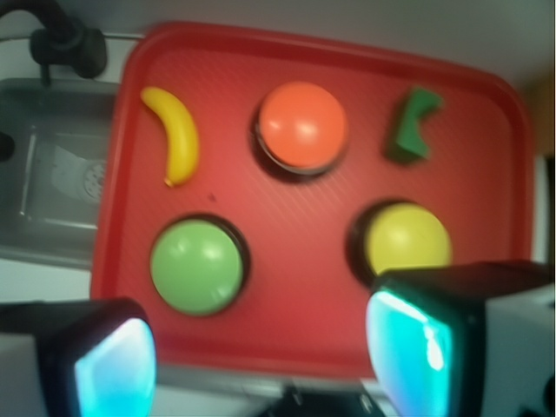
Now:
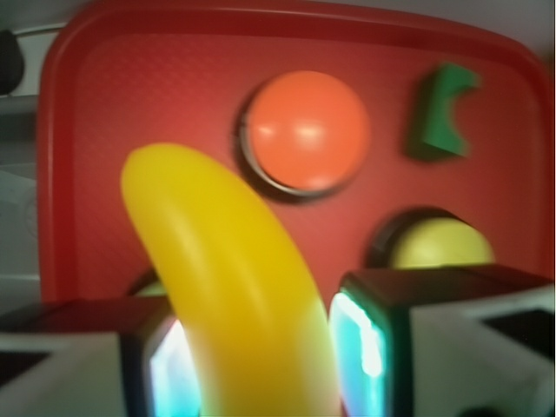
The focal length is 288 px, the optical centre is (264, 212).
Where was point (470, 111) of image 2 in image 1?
[443, 129]
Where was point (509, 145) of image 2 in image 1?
[478, 160]
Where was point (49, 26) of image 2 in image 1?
[130, 35]
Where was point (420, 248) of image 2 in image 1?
[387, 227]
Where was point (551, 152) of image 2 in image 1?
[518, 169]
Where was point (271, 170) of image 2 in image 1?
[277, 151]
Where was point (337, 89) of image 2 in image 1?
[331, 99]
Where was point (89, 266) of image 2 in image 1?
[134, 210]
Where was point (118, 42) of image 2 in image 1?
[179, 53]
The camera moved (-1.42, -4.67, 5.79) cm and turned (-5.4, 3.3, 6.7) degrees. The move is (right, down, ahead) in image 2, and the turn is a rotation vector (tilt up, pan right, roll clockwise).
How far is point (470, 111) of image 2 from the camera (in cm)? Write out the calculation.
Same point in image 1: (443, 129)
Lens distortion: too large to triangulate
Depth ≈ 21.5 cm
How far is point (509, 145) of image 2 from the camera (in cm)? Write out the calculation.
Same point in image 1: (478, 160)
Lens distortion: too large to triangulate
Depth ≈ 22.1 cm
